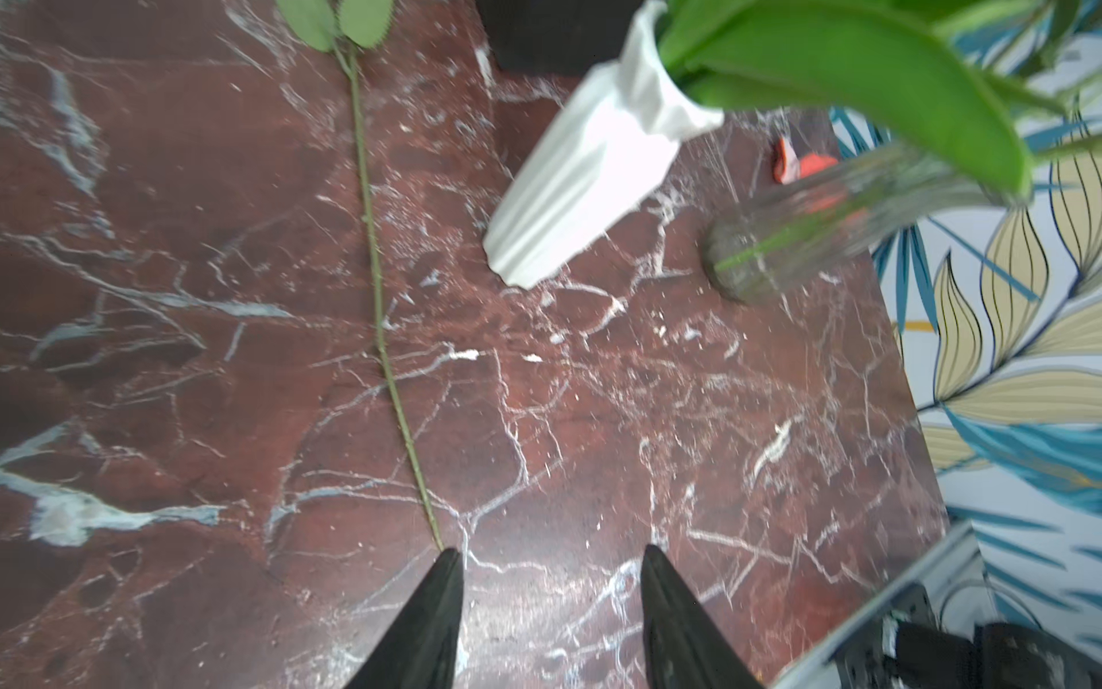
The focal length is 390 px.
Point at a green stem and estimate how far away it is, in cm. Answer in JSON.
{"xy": [350, 65], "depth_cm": 27.9}
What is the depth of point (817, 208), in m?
0.338
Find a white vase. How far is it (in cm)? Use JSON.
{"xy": [598, 161], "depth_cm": 18.2}
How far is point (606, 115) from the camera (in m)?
0.171
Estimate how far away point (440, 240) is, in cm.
28.7
